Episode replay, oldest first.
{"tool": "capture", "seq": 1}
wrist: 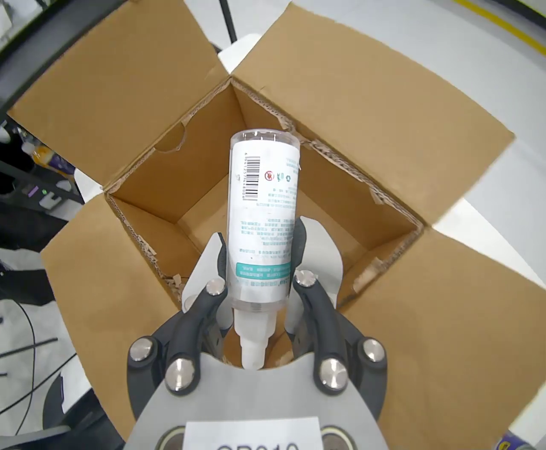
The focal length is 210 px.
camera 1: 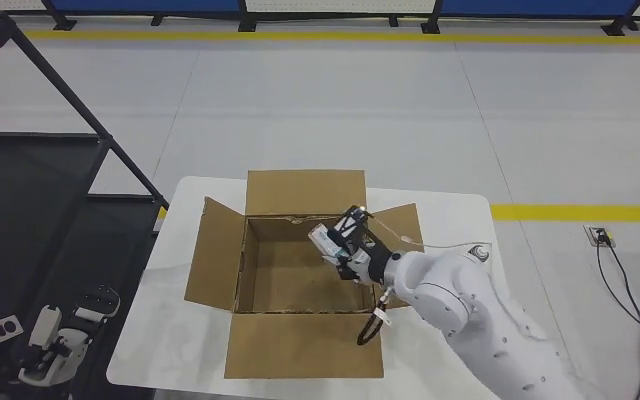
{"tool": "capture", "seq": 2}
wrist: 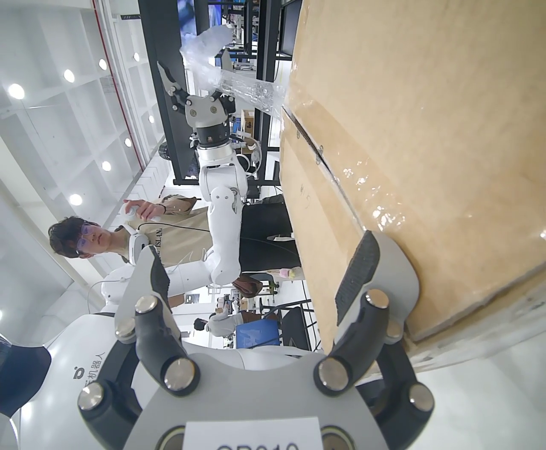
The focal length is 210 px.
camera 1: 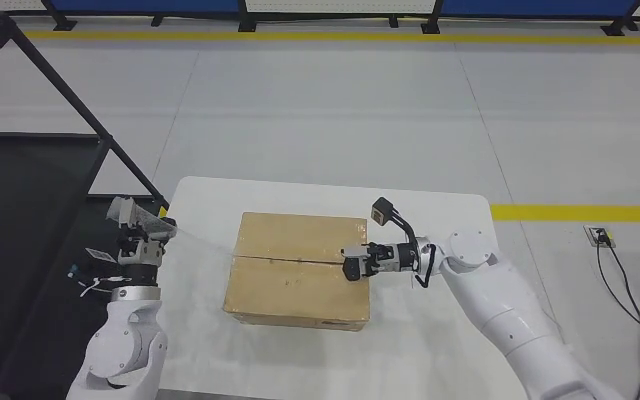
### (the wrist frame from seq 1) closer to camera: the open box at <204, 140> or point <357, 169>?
Point <357, 169>.

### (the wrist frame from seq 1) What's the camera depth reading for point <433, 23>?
~1183 millimetres.

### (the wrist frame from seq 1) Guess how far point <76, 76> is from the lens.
~203 millimetres.

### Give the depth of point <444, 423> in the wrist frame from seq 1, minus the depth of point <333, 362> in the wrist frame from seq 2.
75 millimetres.

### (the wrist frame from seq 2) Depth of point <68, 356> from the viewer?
~356 millimetres.

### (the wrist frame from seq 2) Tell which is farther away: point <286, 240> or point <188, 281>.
Point <286, 240>.

